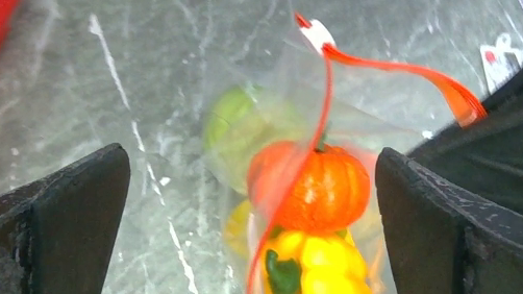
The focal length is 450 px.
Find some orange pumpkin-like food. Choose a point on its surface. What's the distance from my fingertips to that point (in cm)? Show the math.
Where the fingertips would meet: pixel (250, 153), depth ≈ 14.9 cm
Orange pumpkin-like food: pixel (323, 206), depth ≈ 27.1 cm
Ahead = object depth - fingertip depth = 27.1 - 14.9 = 12.2 cm
Right of the fingertips ≈ 3.9 cm
Down from the fingertips ≈ 4.6 cm
Total distance = √(ahead² + right² + down²) = √(12.2² + 3.9² + 4.6²) = 13.6 cm
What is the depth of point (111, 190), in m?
0.131
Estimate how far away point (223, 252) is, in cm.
41.5
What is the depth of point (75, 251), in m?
0.108
